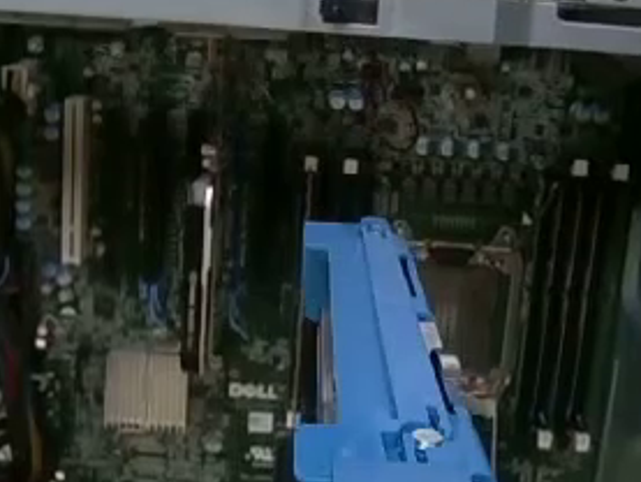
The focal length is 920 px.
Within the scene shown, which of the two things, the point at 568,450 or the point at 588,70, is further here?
the point at 568,450

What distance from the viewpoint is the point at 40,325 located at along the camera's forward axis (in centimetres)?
49.7

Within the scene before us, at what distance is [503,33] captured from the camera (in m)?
0.32

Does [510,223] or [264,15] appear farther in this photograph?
[510,223]

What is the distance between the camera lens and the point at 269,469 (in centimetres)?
53.2

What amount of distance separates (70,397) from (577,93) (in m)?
0.32

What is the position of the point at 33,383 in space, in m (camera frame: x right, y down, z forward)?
(-0.156, 0.077, 0.499)

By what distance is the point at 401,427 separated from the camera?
0.487 feet

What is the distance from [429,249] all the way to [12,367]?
8.77 inches

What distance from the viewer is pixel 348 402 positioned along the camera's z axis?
0.16m

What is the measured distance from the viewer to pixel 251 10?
312mm

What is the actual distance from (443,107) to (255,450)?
219mm

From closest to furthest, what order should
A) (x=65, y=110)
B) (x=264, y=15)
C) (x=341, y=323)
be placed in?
(x=341, y=323) → (x=264, y=15) → (x=65, y=110)

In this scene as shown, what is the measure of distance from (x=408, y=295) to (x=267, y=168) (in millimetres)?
287

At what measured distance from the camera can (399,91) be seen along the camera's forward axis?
0.47 m

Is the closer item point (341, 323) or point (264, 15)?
point (341, 323)

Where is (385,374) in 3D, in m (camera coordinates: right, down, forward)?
(0.012, 0.024, 0.167)

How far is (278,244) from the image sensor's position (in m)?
0.49

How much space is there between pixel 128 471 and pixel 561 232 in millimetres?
277

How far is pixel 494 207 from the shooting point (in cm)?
49.1

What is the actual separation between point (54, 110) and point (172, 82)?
62 mm

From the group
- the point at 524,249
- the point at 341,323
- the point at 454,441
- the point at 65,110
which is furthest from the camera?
the point at 524,249

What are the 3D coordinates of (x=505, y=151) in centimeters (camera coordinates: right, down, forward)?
(9.6, -4.7, 47.8)
